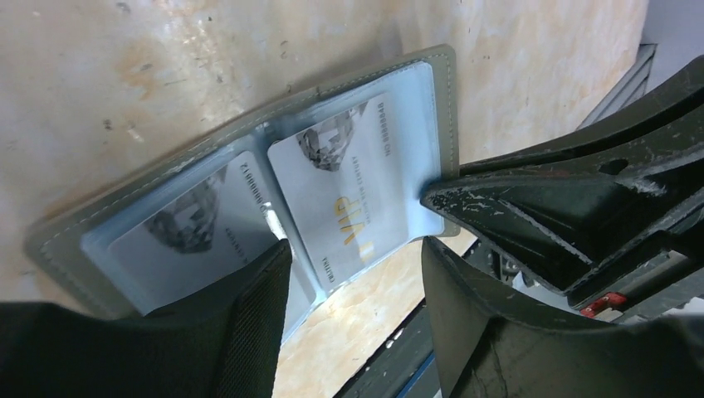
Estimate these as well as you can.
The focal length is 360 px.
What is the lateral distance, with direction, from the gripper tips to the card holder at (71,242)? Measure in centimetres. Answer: 8.4 to the left
